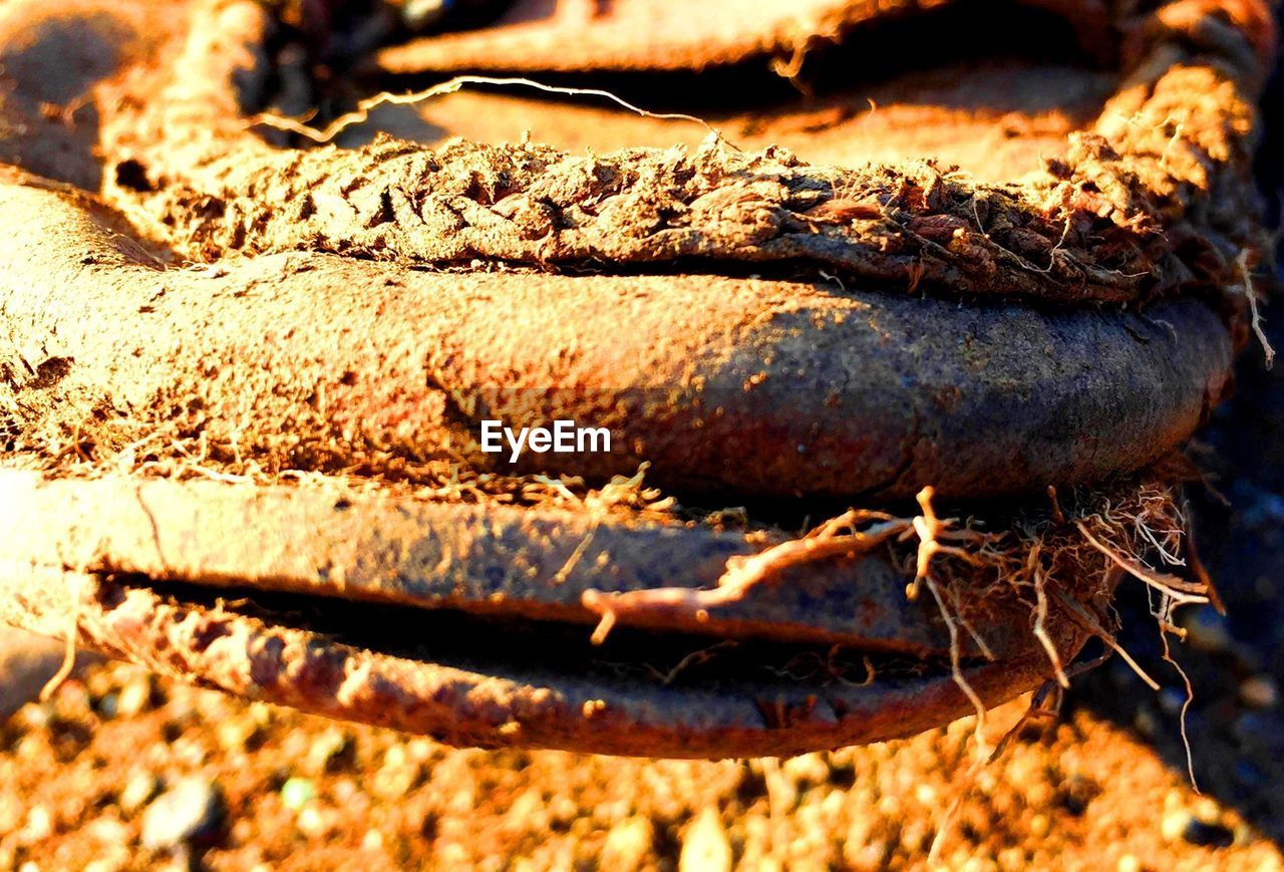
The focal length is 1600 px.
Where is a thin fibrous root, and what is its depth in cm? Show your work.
Location: (454, 87)
Edges: (251, 118), (716, 129)
Size in pixels = √((716 - 251)² + (129 - 118)²) = 465 px
Physical size ≈ 4.8 cm
Distance from the camera = focal length · physical size / size in pixels = 1600 · 4.8 / 465 = 16.5 cm
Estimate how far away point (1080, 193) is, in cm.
13.8
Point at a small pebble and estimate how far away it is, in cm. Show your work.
Location: (184, 816)
Edges: (142, 839), (223, 795)
Size in pixels = √((223 - 142)² + (839 - 795)²) = 92 px
Physical size ≈ 1.1 cm
Distance from the camera = focal length · physical size / size in pixels = 1600 · 1.1 / 92 = 19.1 cm
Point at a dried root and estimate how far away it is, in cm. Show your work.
Location: (982, 570)
Edges: (587, 591), (1193, 560)
Size in pixels = √((1193 - 587)² + (591 - 560)²) = 607 px
Physical size ≈ 4.8 cm
Distance from the camera = focal length · physical size / size in pixels = 1600 · 4.8 / 607 = 12.7 cm
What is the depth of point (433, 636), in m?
0.124
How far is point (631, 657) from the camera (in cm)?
12.3
